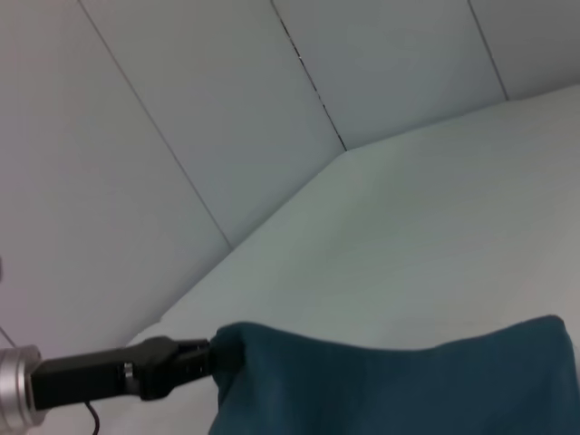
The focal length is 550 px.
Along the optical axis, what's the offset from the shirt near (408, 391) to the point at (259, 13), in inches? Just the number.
28.7
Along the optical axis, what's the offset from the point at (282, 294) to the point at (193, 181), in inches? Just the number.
11.0
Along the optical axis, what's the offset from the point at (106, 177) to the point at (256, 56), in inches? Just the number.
9.1
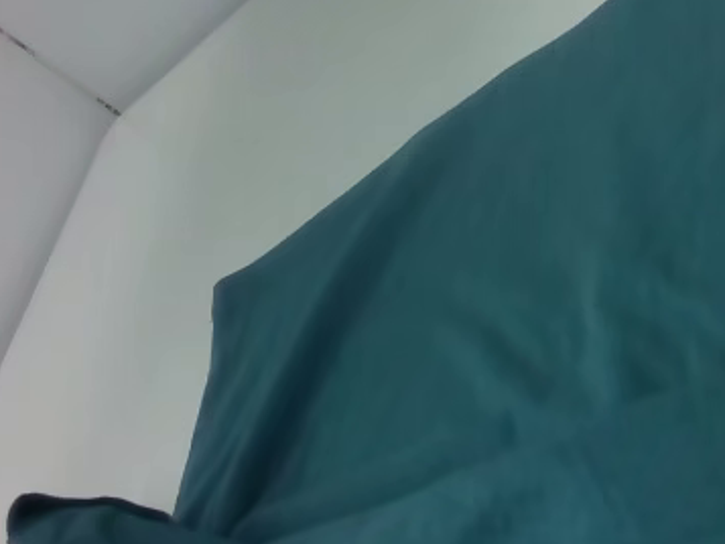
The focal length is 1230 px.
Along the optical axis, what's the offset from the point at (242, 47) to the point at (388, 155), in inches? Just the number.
-15.1
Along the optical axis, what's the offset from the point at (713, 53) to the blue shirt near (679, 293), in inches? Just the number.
-2.7
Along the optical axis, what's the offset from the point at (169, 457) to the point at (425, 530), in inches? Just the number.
-9.6
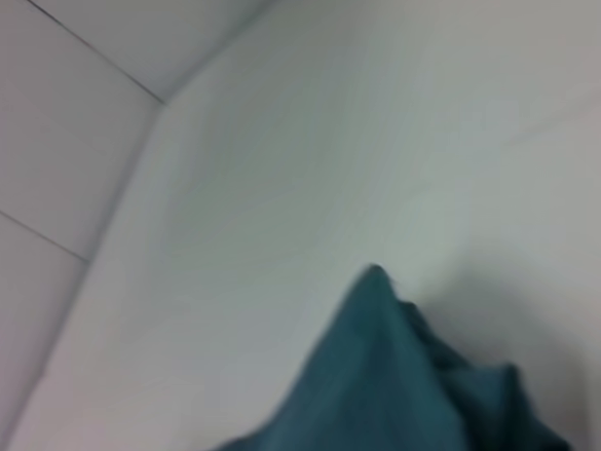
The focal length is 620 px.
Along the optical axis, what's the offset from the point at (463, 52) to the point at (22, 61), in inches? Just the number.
23.8
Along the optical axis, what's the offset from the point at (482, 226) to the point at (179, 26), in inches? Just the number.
29.2
